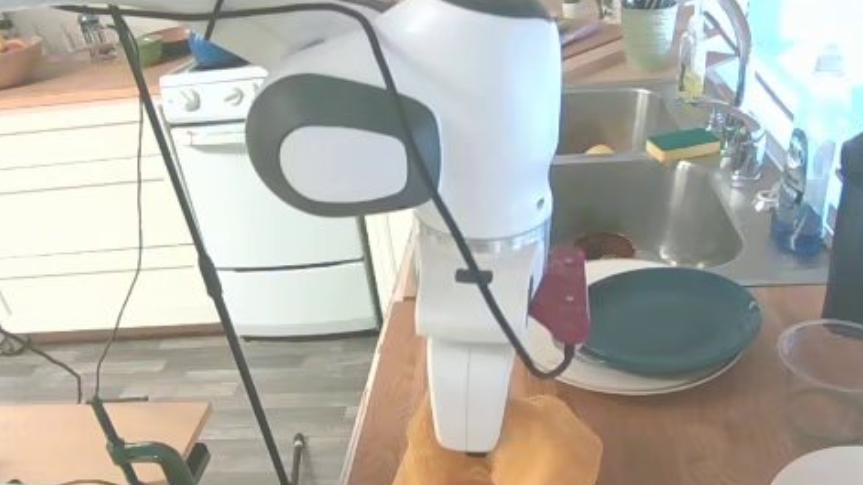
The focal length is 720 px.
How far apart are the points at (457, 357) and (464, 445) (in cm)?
6.0
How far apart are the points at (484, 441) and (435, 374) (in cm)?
5.5
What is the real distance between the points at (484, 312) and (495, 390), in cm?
4.8
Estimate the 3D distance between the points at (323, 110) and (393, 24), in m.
0.059
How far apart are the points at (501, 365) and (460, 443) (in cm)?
6.1
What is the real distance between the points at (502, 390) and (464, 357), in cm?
2.9
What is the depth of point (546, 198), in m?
0.428
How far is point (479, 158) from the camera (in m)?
0.388
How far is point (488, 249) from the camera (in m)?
0.421
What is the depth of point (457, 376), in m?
0.413
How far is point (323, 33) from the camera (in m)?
0.422
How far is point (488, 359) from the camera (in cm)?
41.0
